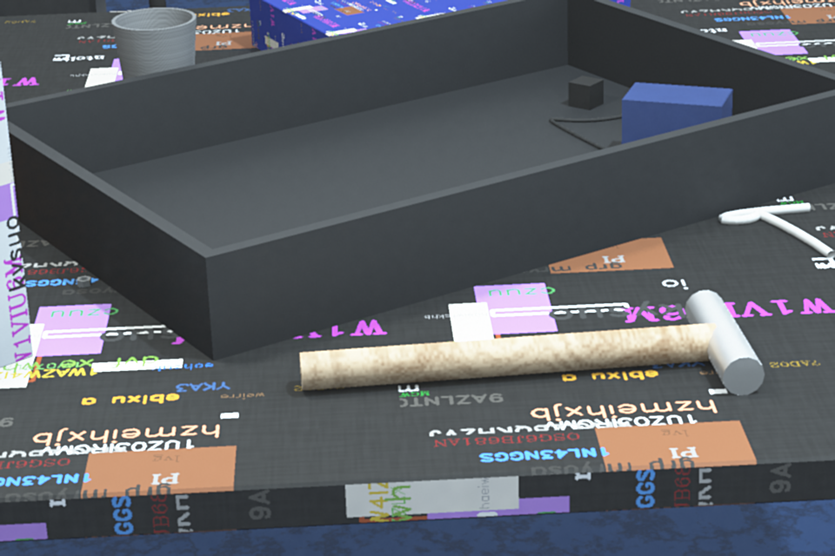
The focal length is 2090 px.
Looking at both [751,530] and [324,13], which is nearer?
[324,13]

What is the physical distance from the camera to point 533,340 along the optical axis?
4.453 feet

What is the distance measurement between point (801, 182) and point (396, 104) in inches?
16.17

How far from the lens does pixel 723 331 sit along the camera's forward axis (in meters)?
1.358

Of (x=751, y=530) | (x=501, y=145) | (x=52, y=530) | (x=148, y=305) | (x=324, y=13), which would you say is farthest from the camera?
(x=751, y=530)

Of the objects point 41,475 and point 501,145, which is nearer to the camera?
point 41,475

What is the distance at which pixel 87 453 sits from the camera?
1.283 meters

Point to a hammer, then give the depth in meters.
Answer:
(551, 354), 1.353 meters

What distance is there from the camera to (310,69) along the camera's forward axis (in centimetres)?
183.9

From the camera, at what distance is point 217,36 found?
7.007 ft

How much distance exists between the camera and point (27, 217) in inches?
64.62

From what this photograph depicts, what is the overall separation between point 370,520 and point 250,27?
101.2cm

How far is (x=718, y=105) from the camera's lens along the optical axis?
66.20 inches

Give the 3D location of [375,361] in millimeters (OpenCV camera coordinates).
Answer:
(-27, 54, 1344)

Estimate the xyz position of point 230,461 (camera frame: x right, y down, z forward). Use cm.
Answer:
(-11.4, 11.2, 126.7)

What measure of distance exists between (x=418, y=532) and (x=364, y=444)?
1513 millimetres

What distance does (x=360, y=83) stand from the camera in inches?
73.70

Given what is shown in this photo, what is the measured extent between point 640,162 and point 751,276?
0.410 ft
